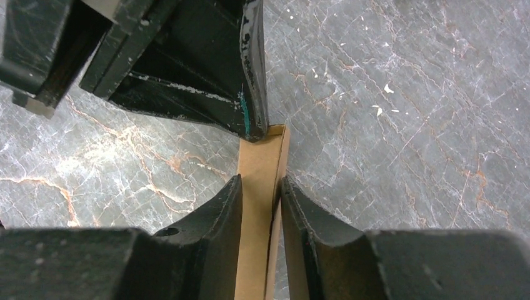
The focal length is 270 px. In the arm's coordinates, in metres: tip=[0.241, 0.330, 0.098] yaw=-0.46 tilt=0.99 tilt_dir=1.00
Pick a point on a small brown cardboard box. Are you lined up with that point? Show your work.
Small brown cardboard box: at (262, 165)
Where the gripper would land if it went straight down: (260, 181)
Gap right in the picture ~ 0.001 m
Gap up in the picture ~ 0.008 m
Picture right, in the arm's axes = (cos(yaw), sin(yaw)) = (cos(-0.46), sin(-0.46)) = (0.896, -0.444)
Picture up, in the arm's axes = (-sin(yaw), cos(yaw)) = (0.444, 0.896)
Move = gap right * picture right + gap up * picture up = 0.001 * (0.896, -0.444) + 0.008 * (0.444, 0.896) = (0.004, 0.007) m
Goal = tip + move = (0.241, 0.330) + (0.004, 0.007) = (0.245, 0.337) m
Distance to move = sqrt(0.004**2 + 0.007**2) = 0.008 m
Lined up (within 0.02 m)? 0.008 < 0.02, so yes
